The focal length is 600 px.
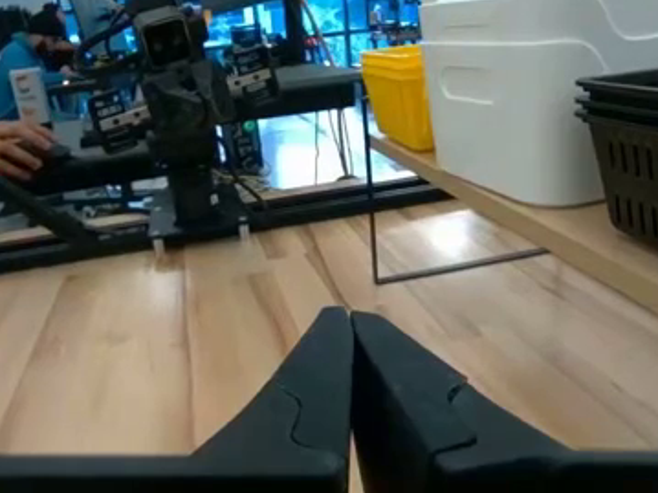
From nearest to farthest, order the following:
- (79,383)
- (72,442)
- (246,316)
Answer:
1. (72,442)
2. (79,383)
3. (246,316)

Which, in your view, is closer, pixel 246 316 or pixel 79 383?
pixel 79 383

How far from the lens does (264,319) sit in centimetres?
52.7

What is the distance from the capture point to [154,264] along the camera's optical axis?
67.3 centimetres

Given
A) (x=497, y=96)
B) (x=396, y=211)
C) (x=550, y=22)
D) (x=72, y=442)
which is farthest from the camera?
(x=396, y=211)

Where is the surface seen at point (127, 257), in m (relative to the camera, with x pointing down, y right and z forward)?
(0.013, -0.242, 0.699)

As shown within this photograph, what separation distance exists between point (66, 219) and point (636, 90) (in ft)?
2.171

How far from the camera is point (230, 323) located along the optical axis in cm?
52.4

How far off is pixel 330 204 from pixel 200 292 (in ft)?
0.871

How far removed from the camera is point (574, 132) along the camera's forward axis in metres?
0.292

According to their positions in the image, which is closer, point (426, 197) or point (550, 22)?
point (550, 22)

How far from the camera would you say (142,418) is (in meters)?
0.404

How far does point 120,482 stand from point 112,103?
0.584 m

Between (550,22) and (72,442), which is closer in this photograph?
(550,22)

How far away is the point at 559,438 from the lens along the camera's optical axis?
1.201 feet

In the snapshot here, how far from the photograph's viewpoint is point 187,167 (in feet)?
2.387

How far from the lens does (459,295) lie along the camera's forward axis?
21.51 inches

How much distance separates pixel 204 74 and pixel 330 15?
3.878 meters

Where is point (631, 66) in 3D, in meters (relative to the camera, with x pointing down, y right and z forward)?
(-0.087, 0.145, 0.290)

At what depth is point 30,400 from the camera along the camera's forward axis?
1.415ft

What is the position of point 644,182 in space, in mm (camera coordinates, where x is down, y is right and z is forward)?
(-25, 121, 233)

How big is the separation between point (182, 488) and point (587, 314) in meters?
0.515

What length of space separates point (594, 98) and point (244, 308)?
376 mm
